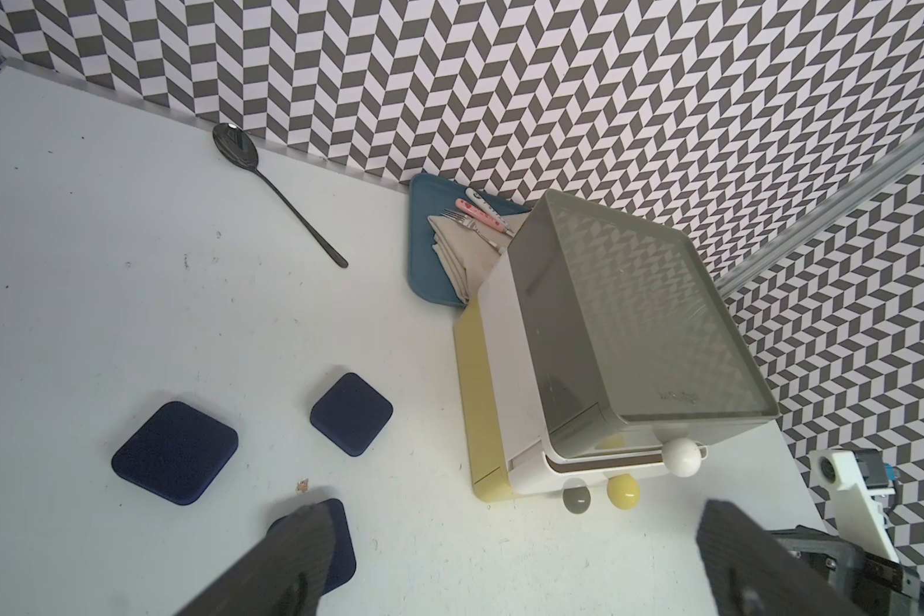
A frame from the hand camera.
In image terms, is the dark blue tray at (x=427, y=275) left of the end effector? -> yes
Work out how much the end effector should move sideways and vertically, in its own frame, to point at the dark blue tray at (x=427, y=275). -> left: 8.8 cm / down: 12.1 cm
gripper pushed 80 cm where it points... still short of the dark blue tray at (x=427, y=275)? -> no
